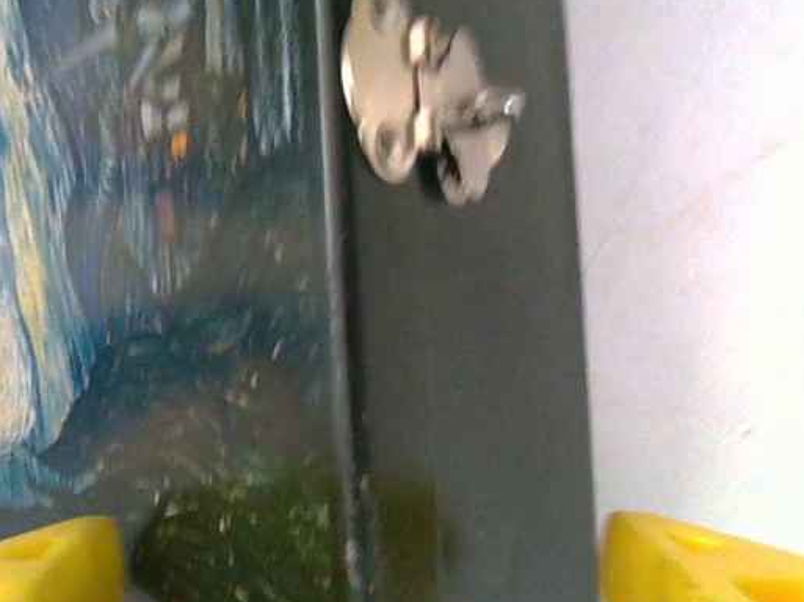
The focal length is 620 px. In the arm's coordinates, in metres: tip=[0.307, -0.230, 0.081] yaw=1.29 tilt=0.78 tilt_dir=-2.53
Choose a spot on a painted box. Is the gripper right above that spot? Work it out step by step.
Painted box: pixel (36, 256)
Spot straight below the gripper: (360, 546)
Error right in the image ≈ -0.047 m
Error up in the image ≈ 0.046 m
Image right, in the arm's axes = (cos(yaw), sin(yaw)) = (cos(1.29), sin(1.29)) = (0.277, 0.961)
Image up, in the arm's axes = (-sin(yaw), cos(yaw)) = (-0.961, 0.277)
Move = error right * image right + error up * image up = -0.047 * (0.277, 0.961) + 0.046 * (-0.961, 0.277) = (-0.057, -0.032) m
Target = tip + move = (0.307, -0.230) + (-0.057, -0.032) = (0.250, -0.262) m
Length of the move = sqrt((-0.057)^2 + (-0.032)^2) = 0.065 m
Lined up (within 0.02 m)? 0.065 >= 0.02, so no
